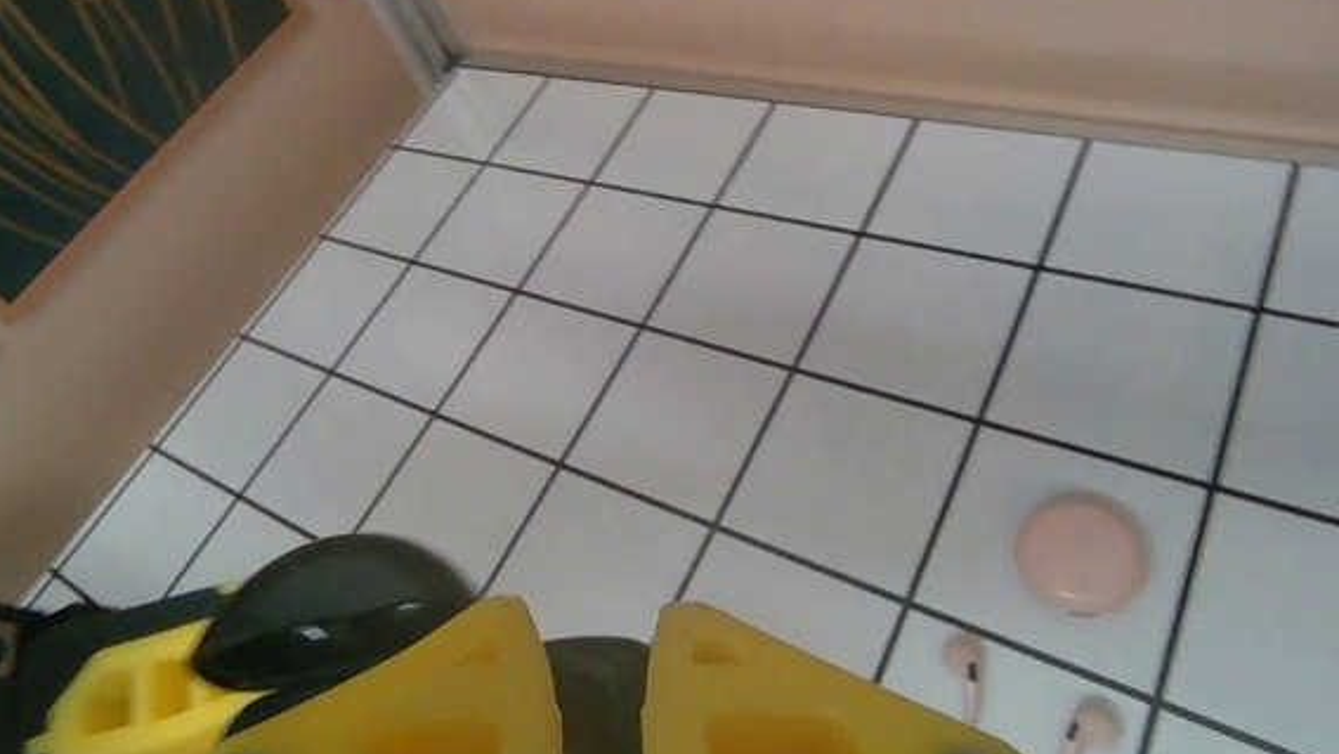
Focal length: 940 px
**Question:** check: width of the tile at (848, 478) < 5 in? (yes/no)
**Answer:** Yes.

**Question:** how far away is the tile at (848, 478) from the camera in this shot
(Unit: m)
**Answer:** In camera coordinates, the tile at (848, 478) has a depth of 0.466 m.

